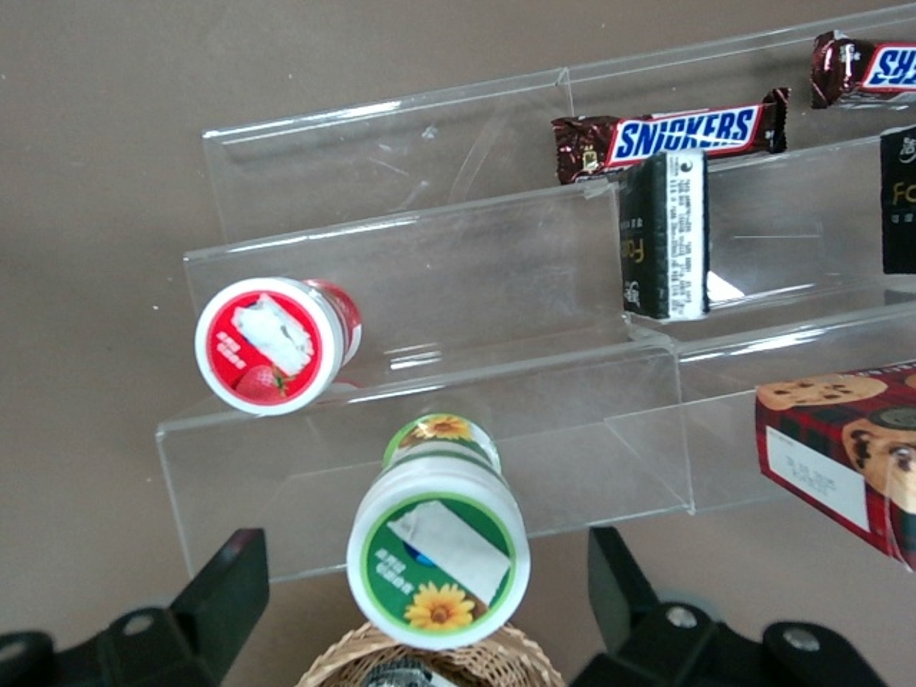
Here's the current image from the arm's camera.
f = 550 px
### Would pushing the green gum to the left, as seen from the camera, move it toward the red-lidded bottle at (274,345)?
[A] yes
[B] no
A

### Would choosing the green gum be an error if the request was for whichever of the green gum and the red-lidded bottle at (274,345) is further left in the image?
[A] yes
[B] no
A

